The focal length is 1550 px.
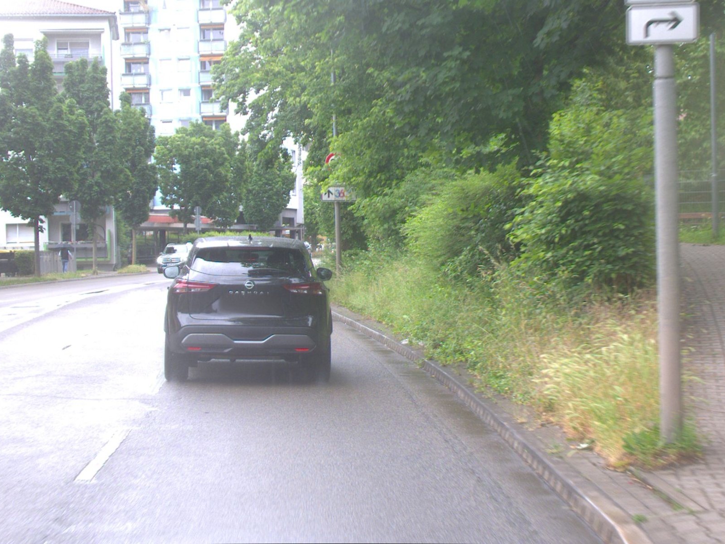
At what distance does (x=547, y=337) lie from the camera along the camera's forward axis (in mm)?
14395

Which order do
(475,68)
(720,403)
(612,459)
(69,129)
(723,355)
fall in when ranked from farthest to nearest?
(69,129) > (475,68) > (723,355) > (720,403) > (612,459)

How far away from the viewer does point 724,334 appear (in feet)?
47.5

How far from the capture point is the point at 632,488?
894 centimetres

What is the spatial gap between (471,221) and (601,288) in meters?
7.05

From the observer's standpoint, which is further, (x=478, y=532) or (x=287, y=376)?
(x=287, y=376)

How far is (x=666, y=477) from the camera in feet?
29.7

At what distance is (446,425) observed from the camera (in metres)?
13.2

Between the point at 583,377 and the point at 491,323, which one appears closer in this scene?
the point at 583,377

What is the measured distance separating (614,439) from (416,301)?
15.0 meters

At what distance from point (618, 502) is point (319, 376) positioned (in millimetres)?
7532

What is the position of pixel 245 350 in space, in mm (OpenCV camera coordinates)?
(-1197, 791, 15829)

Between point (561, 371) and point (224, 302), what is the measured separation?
5.37 meters

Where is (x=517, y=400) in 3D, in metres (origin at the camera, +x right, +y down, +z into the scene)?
(1.39, 1.14, 13.95)

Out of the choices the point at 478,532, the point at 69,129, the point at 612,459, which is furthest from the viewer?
the point at 69,129

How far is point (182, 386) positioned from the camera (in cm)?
1621

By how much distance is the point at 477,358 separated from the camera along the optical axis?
677 inches

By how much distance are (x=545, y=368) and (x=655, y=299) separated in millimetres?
1293

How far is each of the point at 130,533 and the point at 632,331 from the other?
5763mm

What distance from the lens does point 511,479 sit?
32.9ft

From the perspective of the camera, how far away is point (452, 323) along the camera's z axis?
67.7 feet

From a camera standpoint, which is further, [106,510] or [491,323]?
[491,323]

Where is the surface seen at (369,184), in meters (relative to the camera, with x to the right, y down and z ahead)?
(0.17, -2.17, 38.94)
